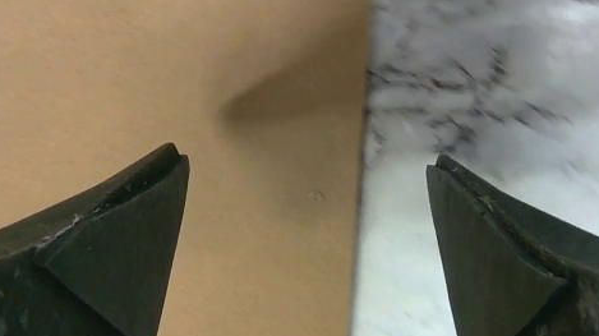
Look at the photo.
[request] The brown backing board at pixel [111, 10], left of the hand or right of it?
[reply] Pretty sure it's left.
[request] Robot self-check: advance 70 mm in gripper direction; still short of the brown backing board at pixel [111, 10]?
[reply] No.
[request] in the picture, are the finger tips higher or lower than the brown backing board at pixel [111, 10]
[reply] In the picture, the finger tips appear lower than the brown backing board at pixel [111, 10].
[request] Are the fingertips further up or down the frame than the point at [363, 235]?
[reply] In the frame, the fingertips appear further up.
